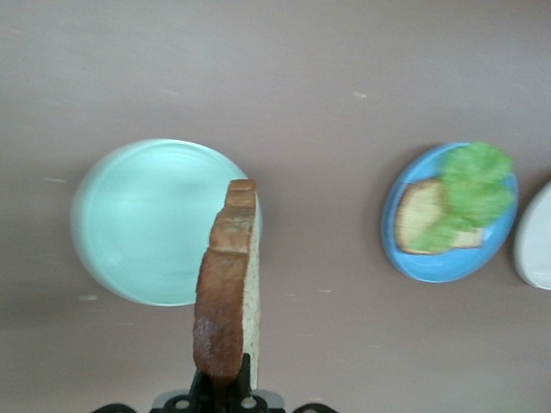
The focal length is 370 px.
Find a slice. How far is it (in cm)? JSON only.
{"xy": [226, 325], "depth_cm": 13.7}
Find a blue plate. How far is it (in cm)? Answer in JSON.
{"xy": [446, 267], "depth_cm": 53.6}
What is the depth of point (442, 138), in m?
0.489
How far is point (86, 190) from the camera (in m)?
0.421
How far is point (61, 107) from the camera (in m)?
0.391
